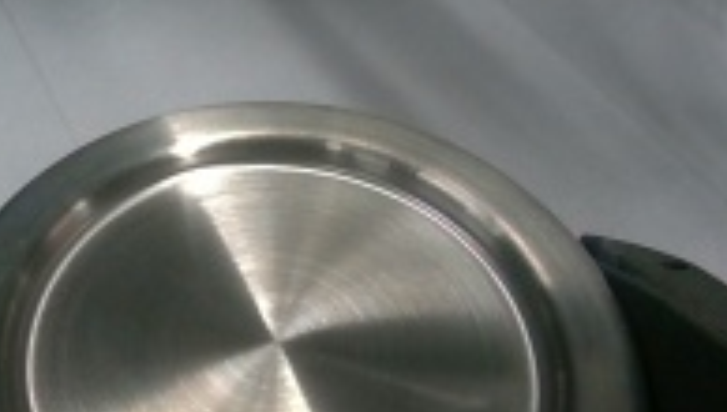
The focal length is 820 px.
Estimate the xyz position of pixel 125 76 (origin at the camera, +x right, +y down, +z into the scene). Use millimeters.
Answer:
(-47, -26, 155)

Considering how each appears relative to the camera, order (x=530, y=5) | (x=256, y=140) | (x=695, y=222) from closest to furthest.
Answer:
(x=256, y=140)
(x=695, y=222)
(x=530, y=5)

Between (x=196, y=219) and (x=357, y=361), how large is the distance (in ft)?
0.07

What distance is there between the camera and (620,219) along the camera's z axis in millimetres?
145

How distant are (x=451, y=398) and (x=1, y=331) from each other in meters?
0.04

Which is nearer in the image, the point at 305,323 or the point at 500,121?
the point at 305,323

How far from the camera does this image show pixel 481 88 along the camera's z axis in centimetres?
16.1

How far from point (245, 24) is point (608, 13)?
0.07 metres

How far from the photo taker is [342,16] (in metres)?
0.17

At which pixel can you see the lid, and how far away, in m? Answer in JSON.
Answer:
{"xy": [286, 368], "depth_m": 0.076}

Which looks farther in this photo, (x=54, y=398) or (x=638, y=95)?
(x=638, y=95)

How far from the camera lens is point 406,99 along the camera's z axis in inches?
6.20

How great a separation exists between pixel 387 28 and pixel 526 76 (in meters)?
0.03

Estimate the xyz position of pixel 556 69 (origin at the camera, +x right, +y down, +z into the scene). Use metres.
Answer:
(0.035, -0.026, 0.166)

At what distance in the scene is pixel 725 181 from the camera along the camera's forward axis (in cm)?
15.2

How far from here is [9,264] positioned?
0.252 feet

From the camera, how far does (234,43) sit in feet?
0.54

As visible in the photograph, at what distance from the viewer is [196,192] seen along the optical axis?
8.7 cm
